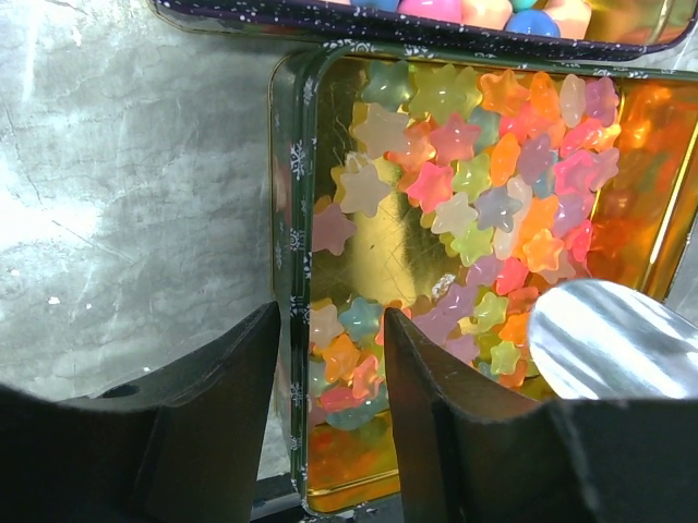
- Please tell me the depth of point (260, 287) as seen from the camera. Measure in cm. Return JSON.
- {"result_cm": 18.0}
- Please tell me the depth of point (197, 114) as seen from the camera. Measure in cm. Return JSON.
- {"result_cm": 14.7}
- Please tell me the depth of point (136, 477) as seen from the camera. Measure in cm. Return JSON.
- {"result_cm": 5.7}
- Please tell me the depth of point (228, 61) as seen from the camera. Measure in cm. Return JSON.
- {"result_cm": 14.4}
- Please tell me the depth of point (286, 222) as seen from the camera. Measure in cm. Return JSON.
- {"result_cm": 13.9}
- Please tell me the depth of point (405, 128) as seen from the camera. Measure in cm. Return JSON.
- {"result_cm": 16.1}
